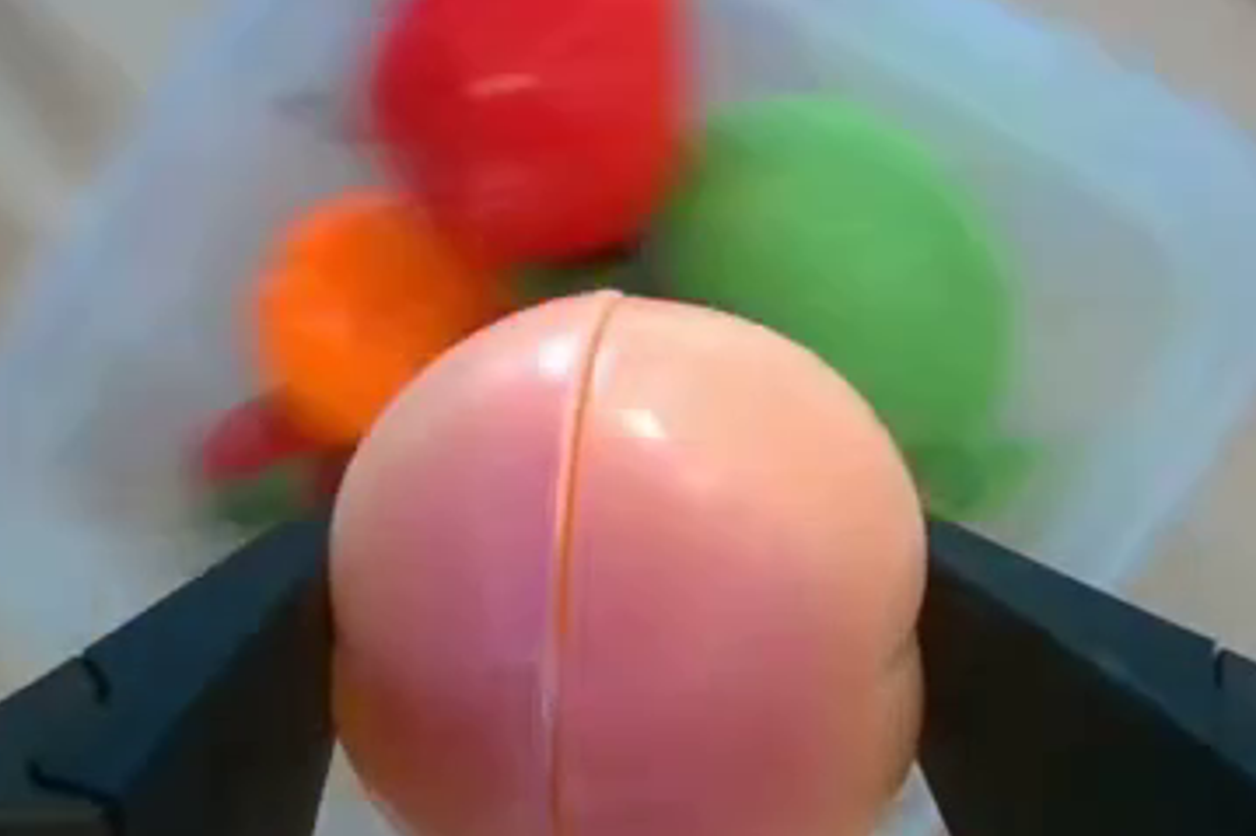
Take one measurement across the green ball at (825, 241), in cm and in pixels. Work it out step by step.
Actual size ≈ 6.4 cm
Opposite edges: (696, 152), (1007, 366)
Apparent size = sqrt((1007 - 696)^2 + (366 - 152)^2) = 378 px
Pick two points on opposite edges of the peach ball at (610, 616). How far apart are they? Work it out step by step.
Actual size ≈ 4.6 cm
Opposite edges: (333, 605), (909, 629)
Apparent size = sqrt((909 - 333)^2 + (629 - 605)^2) = 576 px
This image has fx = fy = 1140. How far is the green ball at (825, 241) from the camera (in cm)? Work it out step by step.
Depth = focal length * actual size / apparent size = 1140 * 6.4 / 378 = 19.3 cm
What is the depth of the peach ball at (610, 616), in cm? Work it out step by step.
Depth = focal length * actual size / apparent size = 1140 * 4.6 / 576 = 9.1 cm
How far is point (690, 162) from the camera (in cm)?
19.2
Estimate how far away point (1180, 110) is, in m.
0.222
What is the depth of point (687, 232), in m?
0.189
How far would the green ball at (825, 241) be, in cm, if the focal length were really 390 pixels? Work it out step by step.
Depth = focal length * actual size / apparent size = 390 * 6.4 / 378 = 6.6 cm
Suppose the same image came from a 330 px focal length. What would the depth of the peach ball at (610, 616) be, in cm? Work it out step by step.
Depth = focal length * actual size / apparent size = 330 * 4.6 / 576 = 2.6 cm
